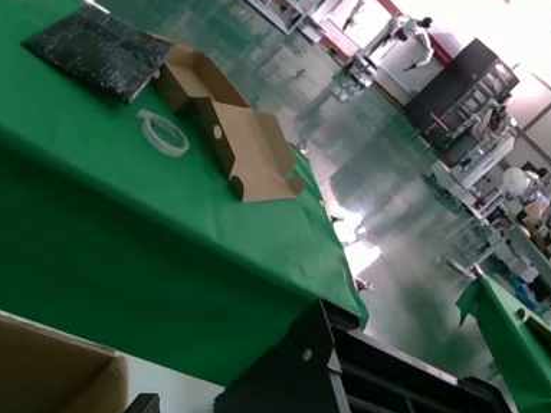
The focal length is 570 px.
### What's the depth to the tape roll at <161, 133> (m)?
0.983 m

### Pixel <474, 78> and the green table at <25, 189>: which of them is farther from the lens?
Pixel <474, 78>

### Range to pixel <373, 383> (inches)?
22.6 in

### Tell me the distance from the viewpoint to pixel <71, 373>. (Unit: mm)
328 mm

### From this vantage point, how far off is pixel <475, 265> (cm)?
559.3 cm

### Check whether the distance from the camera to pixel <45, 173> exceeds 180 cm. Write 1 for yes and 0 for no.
0

